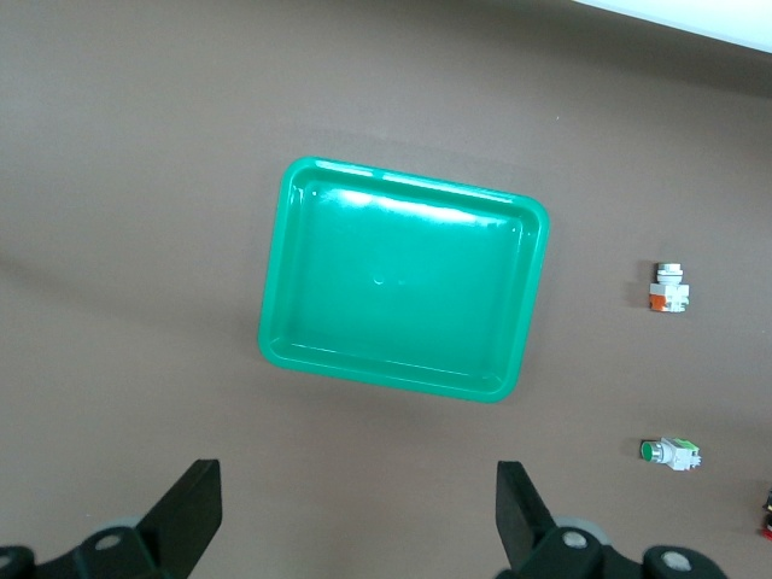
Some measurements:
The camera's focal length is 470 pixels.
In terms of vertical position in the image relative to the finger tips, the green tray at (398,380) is further up.
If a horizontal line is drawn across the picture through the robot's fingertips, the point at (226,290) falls above it.
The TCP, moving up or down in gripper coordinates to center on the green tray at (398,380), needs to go 0.084 m down.
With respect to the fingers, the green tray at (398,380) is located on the right.
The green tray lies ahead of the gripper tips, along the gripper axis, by 0.424 m.
